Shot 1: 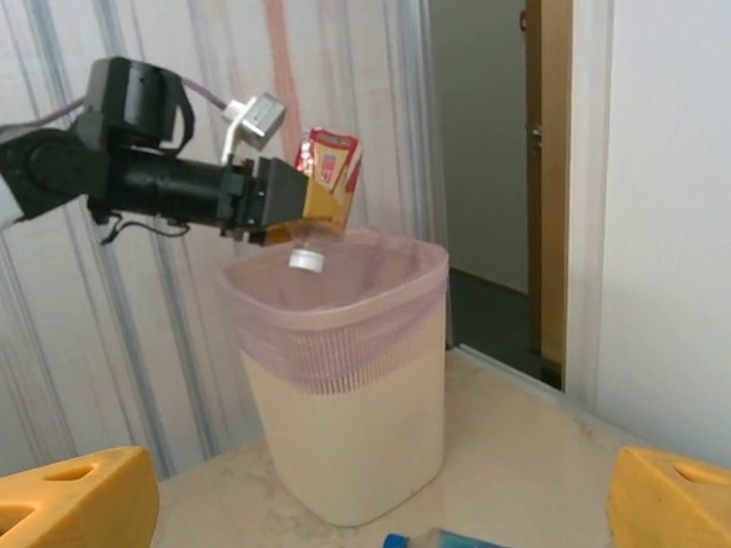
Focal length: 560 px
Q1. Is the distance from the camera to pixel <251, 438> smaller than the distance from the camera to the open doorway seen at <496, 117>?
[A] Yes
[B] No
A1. [A] Yes

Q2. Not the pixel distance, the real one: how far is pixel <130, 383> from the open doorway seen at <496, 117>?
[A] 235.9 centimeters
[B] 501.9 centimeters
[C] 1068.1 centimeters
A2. [A] 235.9 centimeters

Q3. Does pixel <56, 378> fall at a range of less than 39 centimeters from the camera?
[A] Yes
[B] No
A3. [B] No

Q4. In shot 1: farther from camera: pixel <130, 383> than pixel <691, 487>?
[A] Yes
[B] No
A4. [A] Yes

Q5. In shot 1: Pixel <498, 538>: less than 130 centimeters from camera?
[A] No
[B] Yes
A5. [B] Yes

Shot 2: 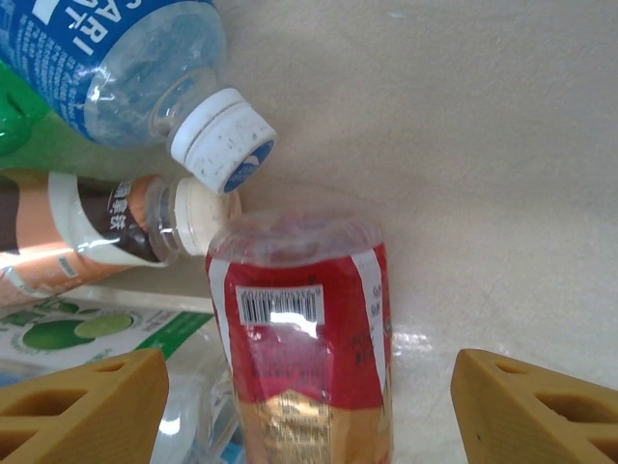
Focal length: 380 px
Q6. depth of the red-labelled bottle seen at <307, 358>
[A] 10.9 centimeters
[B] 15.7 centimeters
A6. [A] 10.9 centimeters

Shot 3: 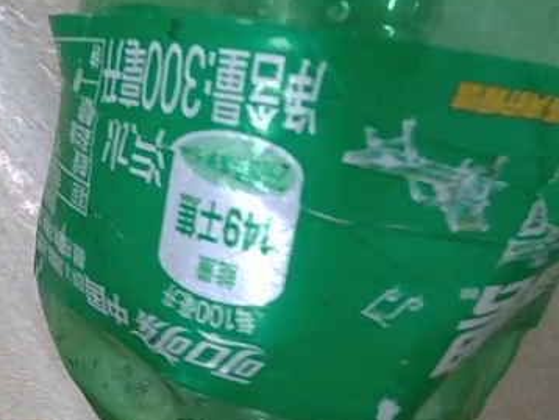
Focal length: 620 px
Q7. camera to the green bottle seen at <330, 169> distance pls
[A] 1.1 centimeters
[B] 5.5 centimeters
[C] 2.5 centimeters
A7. [B] 5.5 centimeters

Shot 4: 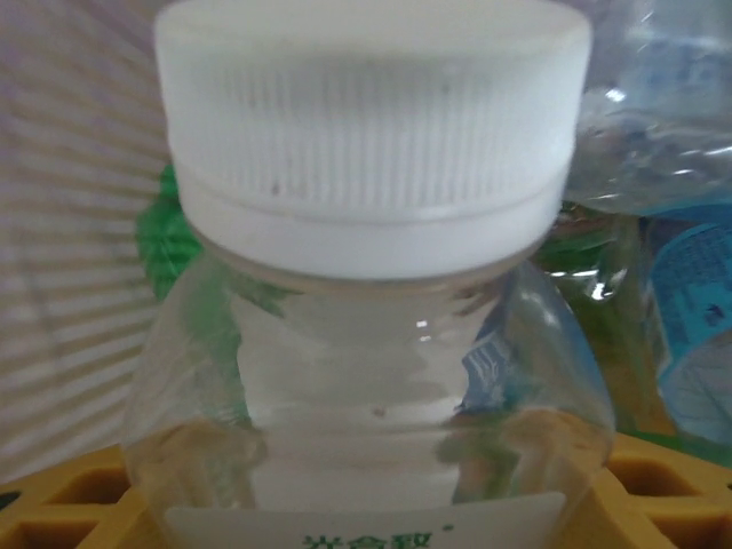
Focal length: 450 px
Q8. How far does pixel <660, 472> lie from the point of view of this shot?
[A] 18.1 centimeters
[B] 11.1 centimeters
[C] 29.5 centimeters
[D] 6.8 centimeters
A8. [D] 6.8 centimeters

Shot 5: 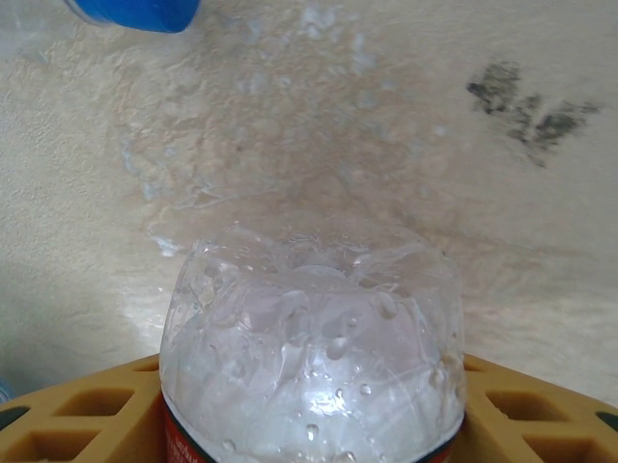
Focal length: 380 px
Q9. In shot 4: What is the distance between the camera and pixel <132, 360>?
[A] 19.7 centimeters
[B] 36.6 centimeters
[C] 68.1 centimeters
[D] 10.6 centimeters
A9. [B] 36.6 centimeters

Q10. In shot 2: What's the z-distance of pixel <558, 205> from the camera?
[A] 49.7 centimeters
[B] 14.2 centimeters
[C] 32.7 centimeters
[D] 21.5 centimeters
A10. [B] 14.2 centimeters

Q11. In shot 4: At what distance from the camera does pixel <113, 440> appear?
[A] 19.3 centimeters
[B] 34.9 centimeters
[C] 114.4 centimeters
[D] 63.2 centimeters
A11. [B] 34.9 centimeters

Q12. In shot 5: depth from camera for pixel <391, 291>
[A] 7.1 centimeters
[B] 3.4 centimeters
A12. [A] 7.1 centimeters

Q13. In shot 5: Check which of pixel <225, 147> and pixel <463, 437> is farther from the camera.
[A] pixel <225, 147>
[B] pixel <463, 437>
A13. [A] pixel <225, 147>

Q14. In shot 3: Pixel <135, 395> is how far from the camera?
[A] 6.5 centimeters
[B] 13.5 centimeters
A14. [A] 6.5 centimeters

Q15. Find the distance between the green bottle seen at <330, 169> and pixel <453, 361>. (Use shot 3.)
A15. 2.5 centimeters.

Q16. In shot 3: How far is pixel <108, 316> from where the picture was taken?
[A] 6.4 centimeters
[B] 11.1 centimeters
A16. [A] 6.4 centimeters

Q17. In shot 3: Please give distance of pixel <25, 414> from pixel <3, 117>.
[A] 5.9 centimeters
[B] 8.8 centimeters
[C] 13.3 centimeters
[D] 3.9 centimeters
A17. [A] 5.9 centimeters

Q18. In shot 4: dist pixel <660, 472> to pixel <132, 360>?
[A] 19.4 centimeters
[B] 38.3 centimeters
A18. [B] 38.3 centimeters

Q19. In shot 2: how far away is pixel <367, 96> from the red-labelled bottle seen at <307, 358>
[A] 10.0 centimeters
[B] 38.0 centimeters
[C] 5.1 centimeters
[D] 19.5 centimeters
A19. [A] 10.0 centimeters

